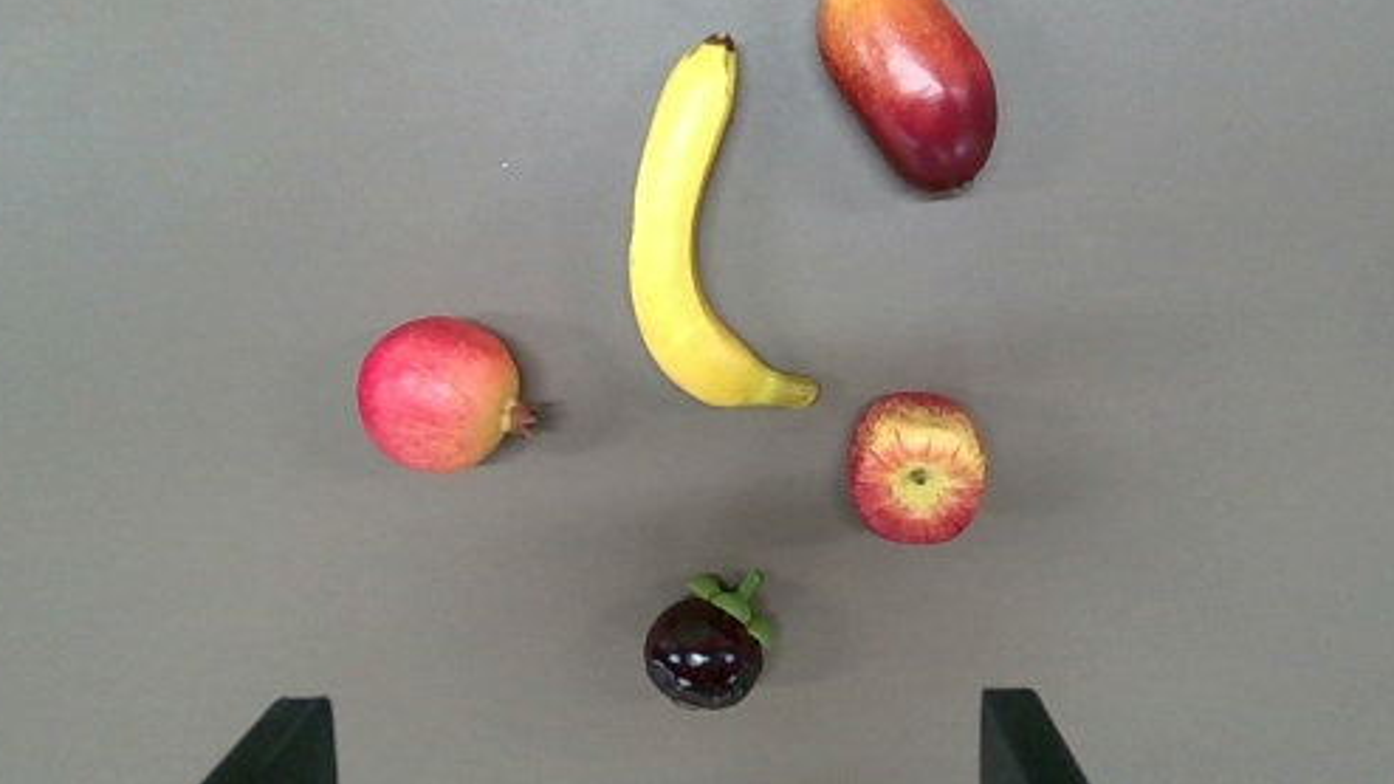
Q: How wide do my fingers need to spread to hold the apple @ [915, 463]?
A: 6 cm
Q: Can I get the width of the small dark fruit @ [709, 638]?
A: 6 cm
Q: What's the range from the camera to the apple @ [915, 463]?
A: 51 cm
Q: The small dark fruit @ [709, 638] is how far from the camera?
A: 55 cm
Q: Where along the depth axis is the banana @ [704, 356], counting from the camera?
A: 54 cm
